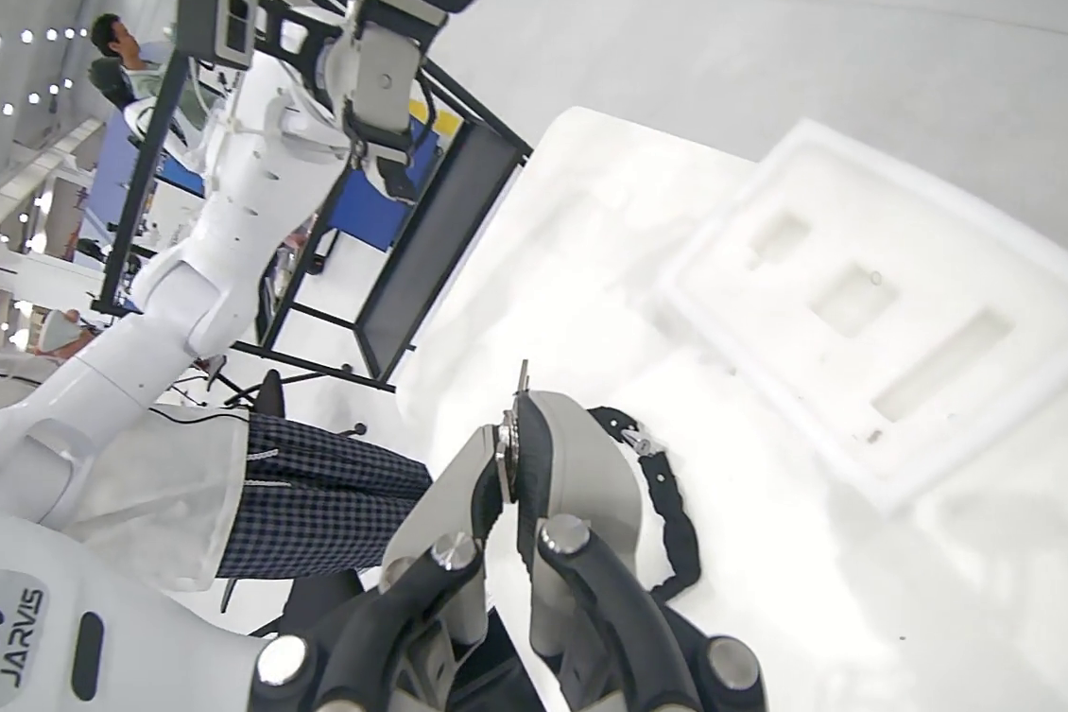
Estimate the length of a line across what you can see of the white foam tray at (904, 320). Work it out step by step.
Actual size ≈ 21.6 cm
Opposite edges: (777, 407), (987, 204)
Size in the image = √((987 − 777)² + (407 − 204)²) = 292 px
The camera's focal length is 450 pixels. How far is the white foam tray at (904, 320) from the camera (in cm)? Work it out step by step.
Distance = focal length × actual size / size in the image = 450 × 21.6 / 292 = 33.3 cm
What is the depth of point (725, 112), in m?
1.289
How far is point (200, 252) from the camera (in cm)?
52.3
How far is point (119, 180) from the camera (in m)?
4.015
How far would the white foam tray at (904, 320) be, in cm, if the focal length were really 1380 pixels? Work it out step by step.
Distance = focal length × actual size / size in the image = 1380 × 21.6 / 292 = 102.1 cm
